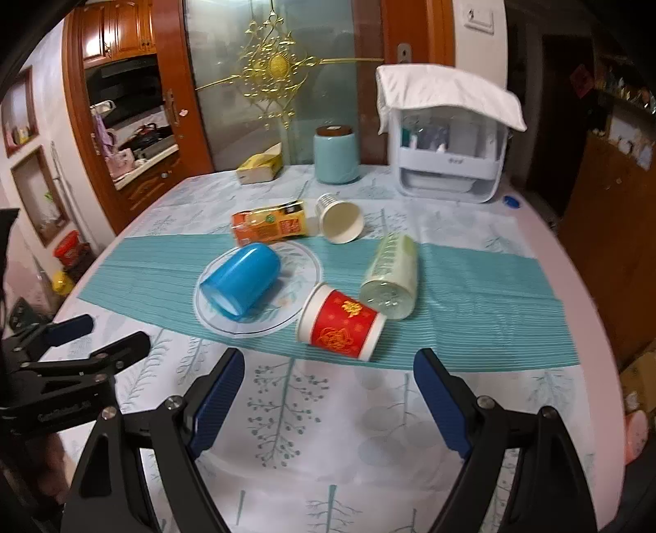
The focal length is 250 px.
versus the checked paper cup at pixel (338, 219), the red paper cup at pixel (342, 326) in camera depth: closer
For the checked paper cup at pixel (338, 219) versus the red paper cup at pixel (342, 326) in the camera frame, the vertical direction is up.
